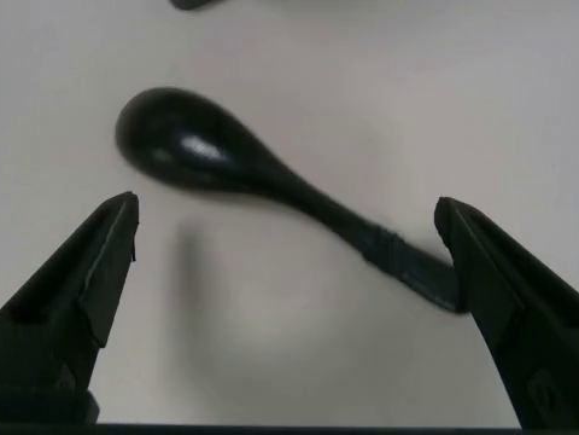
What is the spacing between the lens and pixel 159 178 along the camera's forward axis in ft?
0.59

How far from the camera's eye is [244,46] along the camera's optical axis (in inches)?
8.41

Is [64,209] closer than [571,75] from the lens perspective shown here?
Yes

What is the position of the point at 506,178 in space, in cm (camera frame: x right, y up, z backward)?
(12.8, 2.3, -24.4)

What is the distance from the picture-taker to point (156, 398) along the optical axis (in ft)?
0.59

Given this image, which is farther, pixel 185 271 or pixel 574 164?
pixel 574 164

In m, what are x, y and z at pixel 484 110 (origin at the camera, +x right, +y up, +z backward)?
(0.117, 0.064, -0.246)

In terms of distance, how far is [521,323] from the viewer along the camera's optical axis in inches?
3.45

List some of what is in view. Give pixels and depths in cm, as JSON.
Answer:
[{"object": "black spoon", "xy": [196, 151], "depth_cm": 17.2}, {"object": "counter", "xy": [274, 344], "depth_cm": 19.8}]

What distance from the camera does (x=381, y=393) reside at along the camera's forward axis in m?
0.21

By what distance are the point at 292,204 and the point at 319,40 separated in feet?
0.34

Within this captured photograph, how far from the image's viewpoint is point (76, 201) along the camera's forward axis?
0.600 feet

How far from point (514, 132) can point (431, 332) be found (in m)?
0.13

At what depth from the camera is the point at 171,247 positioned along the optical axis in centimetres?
19.1

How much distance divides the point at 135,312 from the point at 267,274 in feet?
0.22

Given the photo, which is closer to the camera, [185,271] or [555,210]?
[185,271]

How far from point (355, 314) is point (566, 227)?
145mm

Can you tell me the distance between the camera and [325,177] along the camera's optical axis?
215 millimetres
